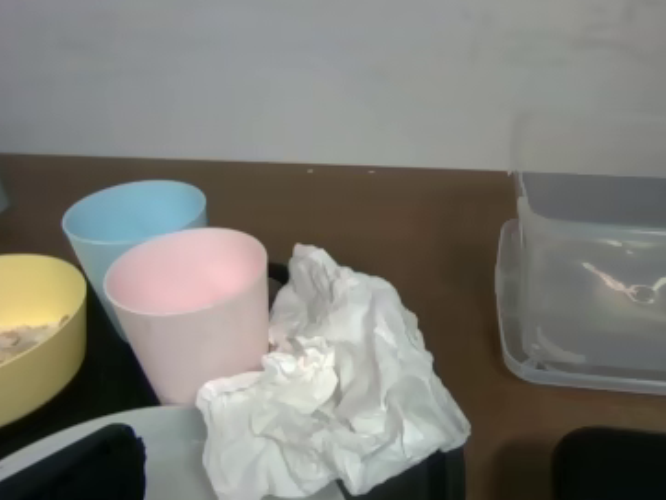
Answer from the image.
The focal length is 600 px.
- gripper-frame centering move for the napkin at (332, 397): Left: 4.5 cm; down: 11.3 cm
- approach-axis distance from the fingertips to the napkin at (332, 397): 15.1 cm
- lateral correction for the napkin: Left: 4.5 cm
